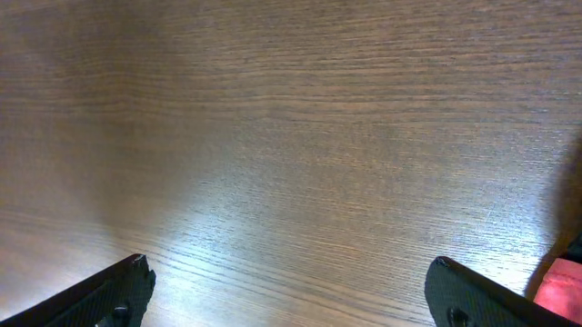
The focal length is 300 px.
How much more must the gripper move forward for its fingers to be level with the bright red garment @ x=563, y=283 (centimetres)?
5.6 centimetres
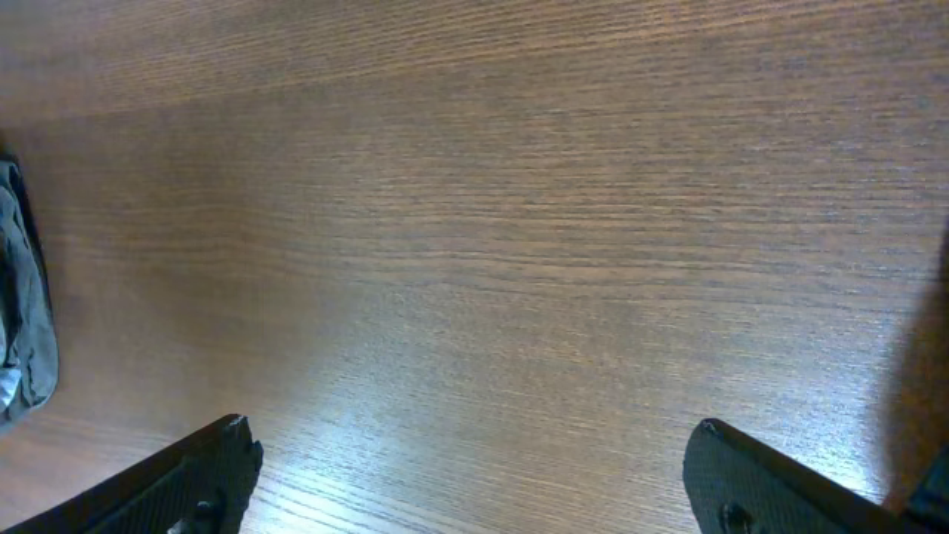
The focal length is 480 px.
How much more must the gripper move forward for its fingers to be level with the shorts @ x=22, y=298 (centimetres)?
25.0 centimetres
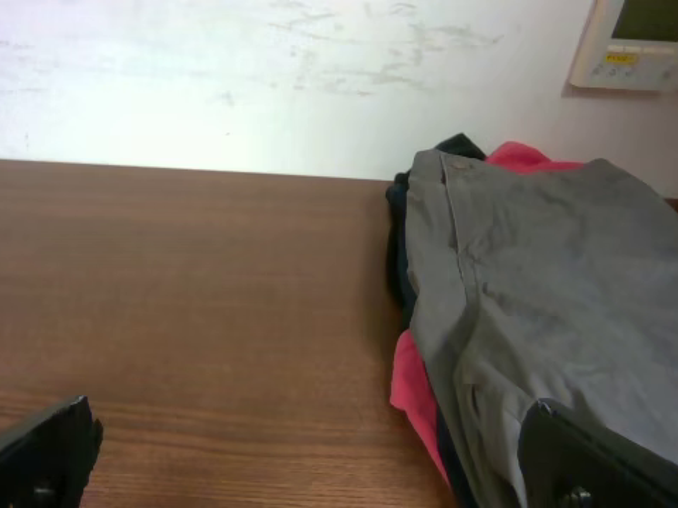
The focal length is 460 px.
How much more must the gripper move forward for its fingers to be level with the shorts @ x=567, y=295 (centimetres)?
18.9 centimetres
